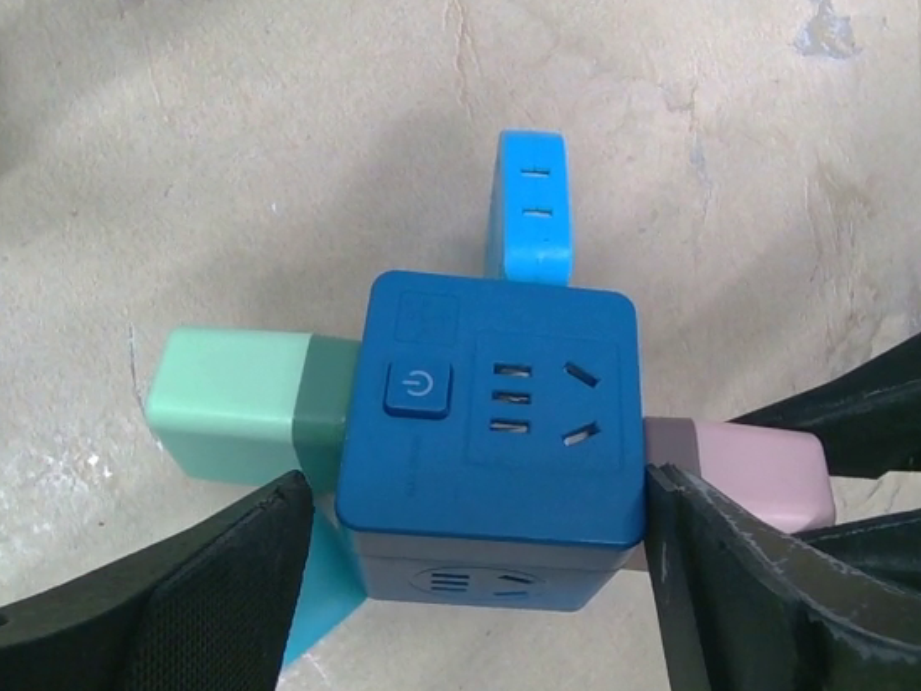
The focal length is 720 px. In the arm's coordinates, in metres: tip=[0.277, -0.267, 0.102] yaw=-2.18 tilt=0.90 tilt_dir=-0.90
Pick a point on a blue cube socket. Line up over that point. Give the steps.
Blue cube socket: pixel (492, 460)
Going straight down, the gripper lands at: (487, 476)
Gap right in the picture ≈ -0.002 m
Gap up in the picture ≈ 0.005 m
Picture right, in the arm's axes = (cos(yaw), sin(yaw)) = (cos(-2.18), sin(-2.18)) = (-0.572, -0.820)
Picture up, in the arm's axes = (-sin(yaw), cos(yaw)) = (0.820, -0.572)
Move = gap right · picture right + gap up · picture up = -0.002 · (-0.572, -0.820) + 0.005 · (0.820, -0.572) = (0.005, -0.001) m
Goal = tip + move = (0.277, -0.267) + (0.005, -0.001) = (0.282, -0.268) m
Distance to move = √(0.005² + (-0.001)²) = 0.005 m
Lined up already (within 0.02 m)? 0.005 < 0.02, so yes
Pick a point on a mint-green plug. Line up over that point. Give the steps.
Mint-green plug: pixel (250, 389)
Going straight down, the gripper lands at: (487, 476)
Gap right in the picture ≈ -0.046 m
Gap up in the picture ≈ 0.017 m
Picture right, in the arm's axes = (cos(yaw), sin(yaw)) = (cos(-2.18), sin(-2.18)) = (-0.572, -0.820)
Picture up, in the arm's axes = (-sin(yaw), cos(yaw)) = (0.820, -0.572)
Move = gap right · picture right + gap up · picture up = -0.046 · (-0.572, -0.820) + 0.017 · (0.820, -0.572) = (0.040, 0.028) m
Goal = tip + move = (0.277, -0.267) + (0.040, 0.028) = (0.317, -0.239) m
Distance to move = √(0.040² + 0.028²) = 0.049 m
Lined up already (within 0.02 m)? 0.049 ≥ 0.02, so no
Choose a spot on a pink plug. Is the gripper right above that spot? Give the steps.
Pink plug: pixel (764, 462)
Going straight down, the gripper lands at: (487, 476)
Gap right in the picture ≈ 0.061 m
Gap up in the picture ≈ 0.001 m
Picture right, in the arm's axes = (cos(yaw), sin(yaw)) = (cos(-2.18), sin(-2.18)) = (-0.572, -0.820)
Picture up, in the arm's axes = (-sin(yaw), cos(yaw)) = (0.820, -0.572)
Move = gap right · picture right + gap up · picture up = 0.061 · (-0.572, -0.820) + 0.001 · (0.820, -0.572) = (-0.034, -0.051) m
Goal = tip + move = (0.277, -0.267) + (-0.034, -0.051) = (0.243, -0.318) m
Distance to move = √((-0.034)² + (-0.051)²) = 0.061 m
Lined up (within 0.02 m)? 0.061 ≥ 0.02, so no
